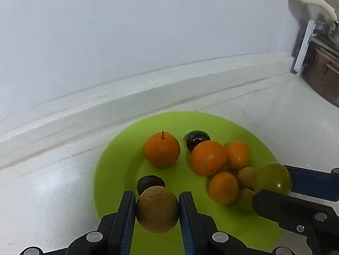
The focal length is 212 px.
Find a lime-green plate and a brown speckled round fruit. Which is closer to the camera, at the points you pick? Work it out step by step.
Lime-green plate: pixel (110, 185), depth ≈ 21.2 cm
Brown speckled round fruit: pixel (157, 213), depth ≈ 10.6 cm
Comparison: 10.6 < 21.2
Closer to the camera: brown speckled round fruit
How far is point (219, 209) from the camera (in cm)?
20.6
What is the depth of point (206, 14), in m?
0.266
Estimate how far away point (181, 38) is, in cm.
27.6
